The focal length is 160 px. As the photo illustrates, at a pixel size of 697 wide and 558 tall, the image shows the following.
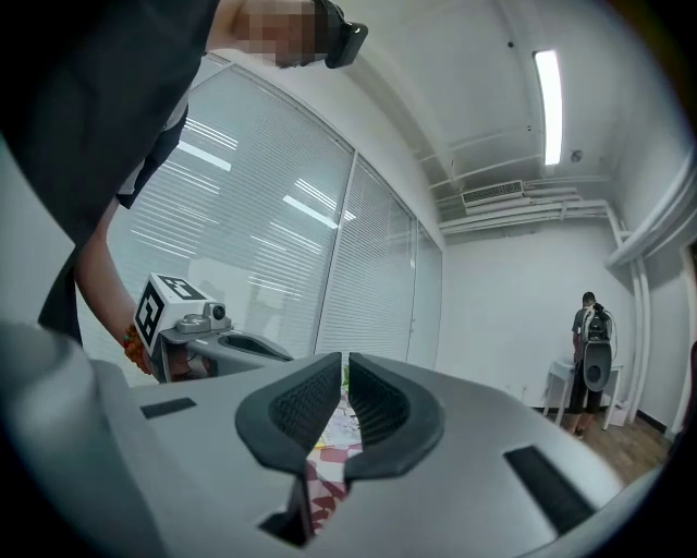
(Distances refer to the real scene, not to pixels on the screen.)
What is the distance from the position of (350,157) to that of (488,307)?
9.193ft

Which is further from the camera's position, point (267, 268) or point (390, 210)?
point (390, 210)

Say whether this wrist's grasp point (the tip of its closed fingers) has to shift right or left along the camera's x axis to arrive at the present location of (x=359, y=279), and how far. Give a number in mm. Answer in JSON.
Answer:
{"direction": "right", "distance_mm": 98}

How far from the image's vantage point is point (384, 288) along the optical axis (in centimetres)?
130.9

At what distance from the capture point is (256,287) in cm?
64.8

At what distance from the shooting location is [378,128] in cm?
146.9

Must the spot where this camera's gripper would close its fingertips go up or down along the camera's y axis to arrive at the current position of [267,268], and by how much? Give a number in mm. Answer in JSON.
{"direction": "up", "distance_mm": 89}

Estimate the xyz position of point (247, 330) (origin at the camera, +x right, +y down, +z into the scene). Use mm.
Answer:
(-410, 225, 607)

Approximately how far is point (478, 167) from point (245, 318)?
3.37 m

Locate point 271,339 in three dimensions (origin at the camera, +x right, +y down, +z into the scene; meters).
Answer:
(-0.334, 0.281, 0.674)

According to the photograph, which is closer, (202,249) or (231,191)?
(202,249)

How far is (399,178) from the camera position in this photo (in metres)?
1.65

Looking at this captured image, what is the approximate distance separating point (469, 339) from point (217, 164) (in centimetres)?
332.1

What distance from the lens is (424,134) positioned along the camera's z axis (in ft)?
5.78

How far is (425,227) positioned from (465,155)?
136.2cm

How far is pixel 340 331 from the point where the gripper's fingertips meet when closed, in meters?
0.89

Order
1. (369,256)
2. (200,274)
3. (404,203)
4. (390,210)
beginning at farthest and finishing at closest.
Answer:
1. (404,203)
2. (390,210)
3. (369,256)
4. (200,274)

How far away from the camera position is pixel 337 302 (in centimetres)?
94.8

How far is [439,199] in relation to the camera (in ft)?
8.75

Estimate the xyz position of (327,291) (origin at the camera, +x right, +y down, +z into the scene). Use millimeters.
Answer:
(-106, 81, 898)

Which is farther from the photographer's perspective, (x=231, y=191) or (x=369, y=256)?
(x=369, y=256)

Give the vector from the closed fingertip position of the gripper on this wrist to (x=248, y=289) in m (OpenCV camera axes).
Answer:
(-0.398, -0.001, 0.519)

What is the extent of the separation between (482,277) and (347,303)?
102.83 inches

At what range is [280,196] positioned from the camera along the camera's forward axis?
2.424ft

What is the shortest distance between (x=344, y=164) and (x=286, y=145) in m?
0.46

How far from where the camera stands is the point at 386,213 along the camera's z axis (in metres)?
1.41

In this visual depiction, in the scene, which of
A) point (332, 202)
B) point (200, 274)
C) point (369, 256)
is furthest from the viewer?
point (369, 256)
